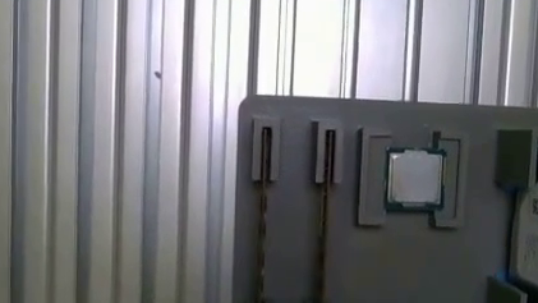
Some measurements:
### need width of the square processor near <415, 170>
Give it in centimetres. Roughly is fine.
~3 cm

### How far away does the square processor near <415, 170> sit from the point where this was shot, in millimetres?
~298 mm

